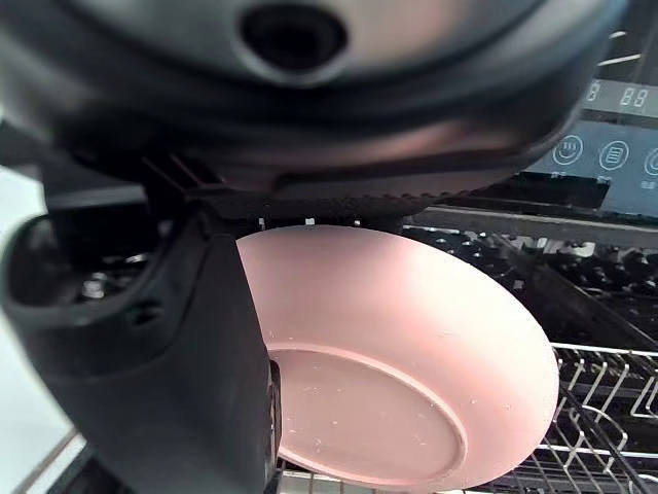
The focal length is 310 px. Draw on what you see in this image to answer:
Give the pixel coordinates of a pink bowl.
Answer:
(412,349)

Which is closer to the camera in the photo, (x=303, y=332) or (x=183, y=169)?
(x=183, y=169)

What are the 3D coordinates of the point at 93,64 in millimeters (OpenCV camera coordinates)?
(-33, -27, 42)

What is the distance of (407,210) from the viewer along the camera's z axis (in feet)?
0.49

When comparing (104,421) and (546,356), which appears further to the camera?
(546,356)

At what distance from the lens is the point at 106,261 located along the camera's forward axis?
2.25 inches

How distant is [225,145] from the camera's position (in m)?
0.05

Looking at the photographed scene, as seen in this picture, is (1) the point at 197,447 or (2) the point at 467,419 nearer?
(1) the point at 197,447

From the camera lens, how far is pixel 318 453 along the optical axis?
0.20m

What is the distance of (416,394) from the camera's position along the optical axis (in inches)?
5.19

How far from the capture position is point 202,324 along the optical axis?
62 millimetres

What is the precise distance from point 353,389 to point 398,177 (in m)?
0.11

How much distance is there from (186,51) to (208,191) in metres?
0.03

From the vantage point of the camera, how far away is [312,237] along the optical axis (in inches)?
4.81

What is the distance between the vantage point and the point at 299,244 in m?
0.12

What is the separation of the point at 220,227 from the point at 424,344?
9.1 cm

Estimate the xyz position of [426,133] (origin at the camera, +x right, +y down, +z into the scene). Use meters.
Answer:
(0.016, -0.020, 0.050)

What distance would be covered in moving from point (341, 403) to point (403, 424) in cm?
3.2
